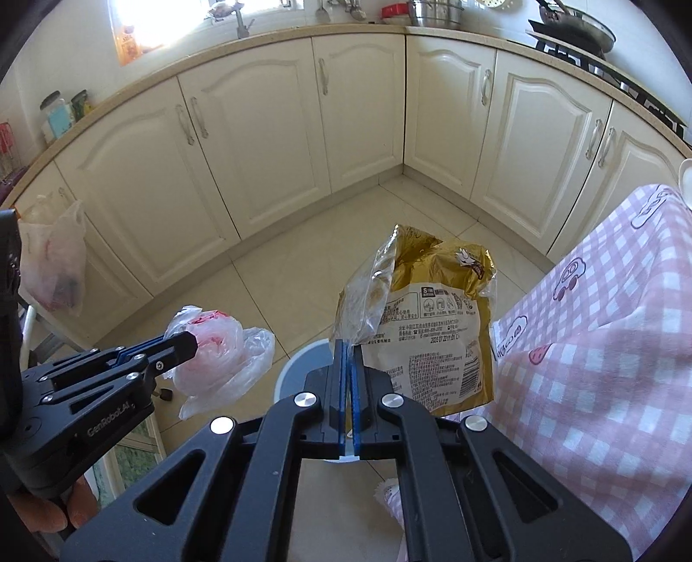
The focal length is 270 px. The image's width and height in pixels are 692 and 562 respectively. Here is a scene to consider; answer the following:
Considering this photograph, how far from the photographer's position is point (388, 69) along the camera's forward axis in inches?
32.12

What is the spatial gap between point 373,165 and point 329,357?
36.88 inches

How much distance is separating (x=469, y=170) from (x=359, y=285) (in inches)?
42.09

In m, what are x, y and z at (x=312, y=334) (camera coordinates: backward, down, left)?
(-0.832, 0.168, 0.103)

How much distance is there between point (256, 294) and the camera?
94.3cm

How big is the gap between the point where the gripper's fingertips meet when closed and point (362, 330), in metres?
0.020

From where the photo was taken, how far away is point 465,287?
14.2 cm

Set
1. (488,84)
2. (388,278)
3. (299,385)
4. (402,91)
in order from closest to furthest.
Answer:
(388,278)
(299,385)
(488,84)
(402,91)

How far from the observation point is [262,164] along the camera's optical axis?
32.90 inches

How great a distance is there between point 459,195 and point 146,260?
1306 mm

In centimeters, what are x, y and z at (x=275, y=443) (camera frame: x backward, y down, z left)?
(-5.9, 4.3, 1.8)

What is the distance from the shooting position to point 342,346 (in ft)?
0.389

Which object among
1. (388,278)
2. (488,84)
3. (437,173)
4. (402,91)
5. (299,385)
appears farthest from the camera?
(437,173)

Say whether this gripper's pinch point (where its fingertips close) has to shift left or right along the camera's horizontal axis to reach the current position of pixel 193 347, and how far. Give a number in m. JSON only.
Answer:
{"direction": "left", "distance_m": 0.098}

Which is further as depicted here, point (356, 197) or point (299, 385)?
point (356, 197)

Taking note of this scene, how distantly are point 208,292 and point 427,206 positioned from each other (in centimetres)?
101.7

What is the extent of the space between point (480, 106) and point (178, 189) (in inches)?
42.32

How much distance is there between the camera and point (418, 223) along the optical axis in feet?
3.605

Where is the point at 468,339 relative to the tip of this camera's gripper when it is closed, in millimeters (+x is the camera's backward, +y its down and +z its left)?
(-4, -5, -66)

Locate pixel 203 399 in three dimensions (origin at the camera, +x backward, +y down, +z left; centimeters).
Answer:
(-16.1, 8.6, 10.3)

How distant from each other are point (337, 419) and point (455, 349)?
82mm

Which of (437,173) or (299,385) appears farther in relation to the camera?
(437,173)

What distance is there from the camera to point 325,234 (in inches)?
43.06

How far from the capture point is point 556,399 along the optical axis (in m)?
0.117

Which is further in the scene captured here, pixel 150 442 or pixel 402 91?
pixel 402 91

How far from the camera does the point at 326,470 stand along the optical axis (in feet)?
1.905

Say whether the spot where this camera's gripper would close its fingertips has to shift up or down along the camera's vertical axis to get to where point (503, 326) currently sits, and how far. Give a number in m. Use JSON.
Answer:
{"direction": "down", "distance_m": 0.038}
